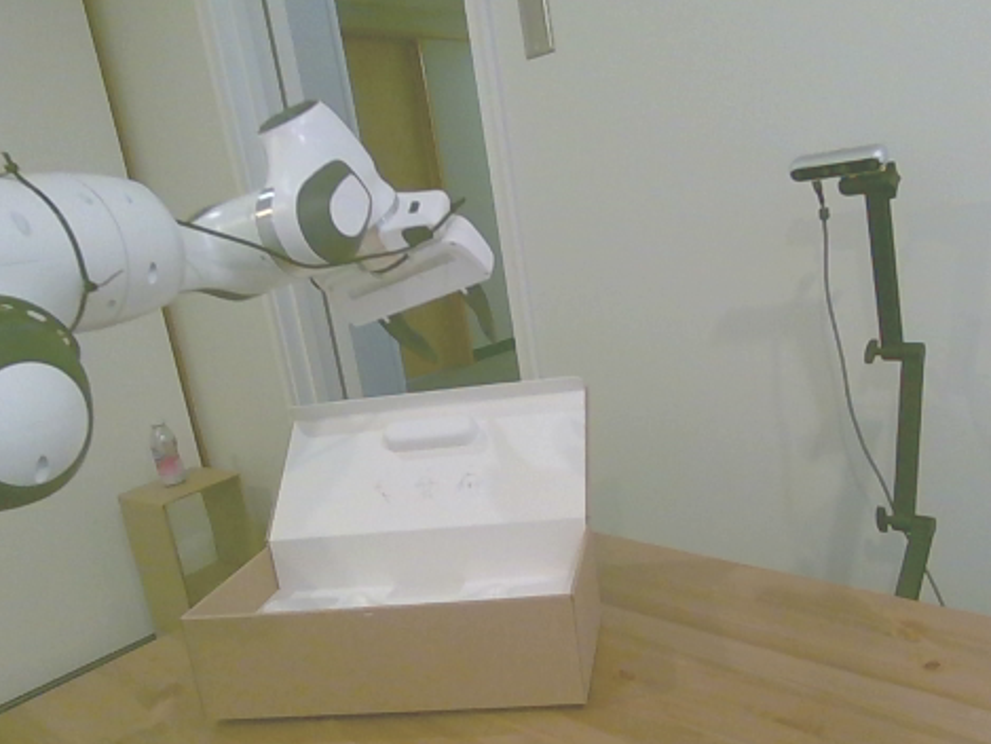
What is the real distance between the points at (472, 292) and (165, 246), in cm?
40.9
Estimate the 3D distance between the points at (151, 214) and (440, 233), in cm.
33.7
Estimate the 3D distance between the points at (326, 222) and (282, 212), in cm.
4.0
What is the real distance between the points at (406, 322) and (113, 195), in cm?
45.7
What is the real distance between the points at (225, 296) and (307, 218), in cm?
14.4
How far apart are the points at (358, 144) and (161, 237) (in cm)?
30.1
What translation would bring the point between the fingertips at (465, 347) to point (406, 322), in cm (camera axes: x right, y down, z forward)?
-6.7, -2.8, -3.6
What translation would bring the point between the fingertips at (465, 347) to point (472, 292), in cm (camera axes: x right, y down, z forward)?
1.7, -5.8, -7.8
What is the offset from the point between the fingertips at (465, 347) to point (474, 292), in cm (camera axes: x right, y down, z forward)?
2.0, -5.8, -7.8
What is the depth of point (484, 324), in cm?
100.0
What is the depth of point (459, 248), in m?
0.91
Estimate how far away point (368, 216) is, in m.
0.82
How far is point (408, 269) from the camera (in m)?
0.94
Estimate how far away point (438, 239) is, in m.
0.90
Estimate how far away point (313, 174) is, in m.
0.78
